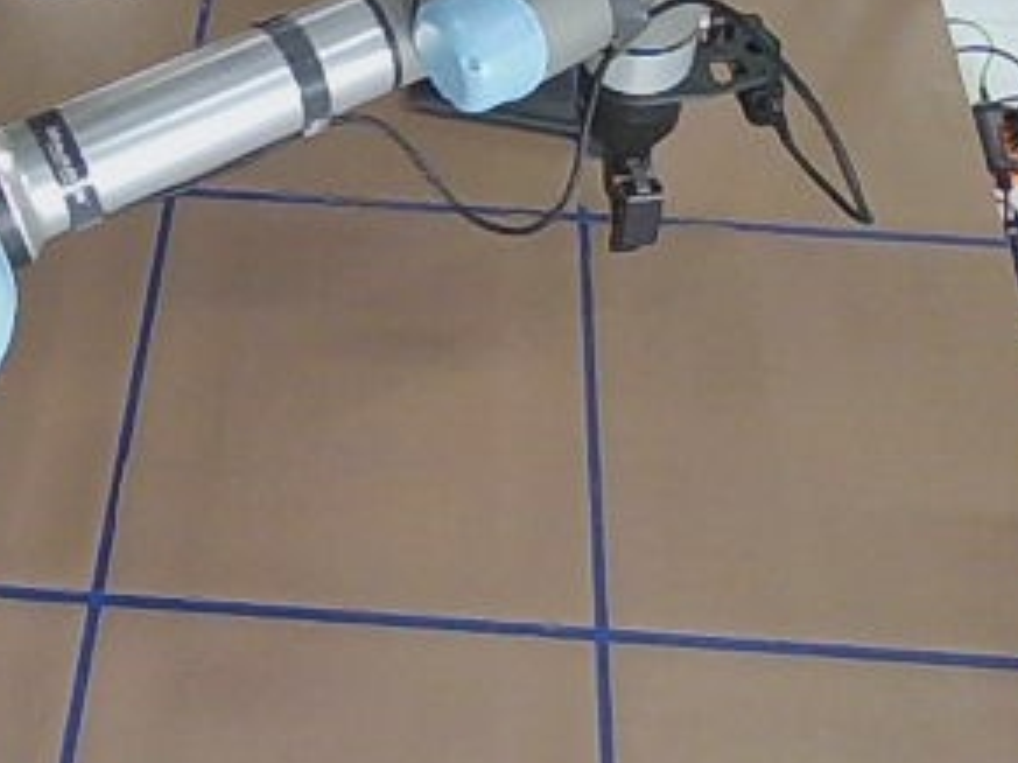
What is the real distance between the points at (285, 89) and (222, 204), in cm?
42.8
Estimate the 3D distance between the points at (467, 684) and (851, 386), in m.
0.434
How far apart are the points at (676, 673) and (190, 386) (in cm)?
46.1
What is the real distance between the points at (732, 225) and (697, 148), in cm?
9.5
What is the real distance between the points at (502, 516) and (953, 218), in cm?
54.3
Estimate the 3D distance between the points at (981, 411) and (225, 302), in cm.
66.9
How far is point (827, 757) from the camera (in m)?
0.956
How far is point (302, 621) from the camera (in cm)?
100.9
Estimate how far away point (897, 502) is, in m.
1.070
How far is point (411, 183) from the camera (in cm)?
125.9
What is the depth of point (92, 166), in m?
0.792
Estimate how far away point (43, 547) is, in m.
1.049
